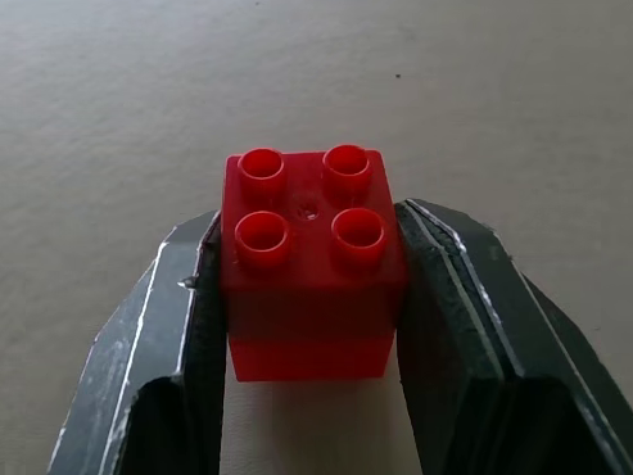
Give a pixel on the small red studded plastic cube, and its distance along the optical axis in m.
307,262, 0.08 metres
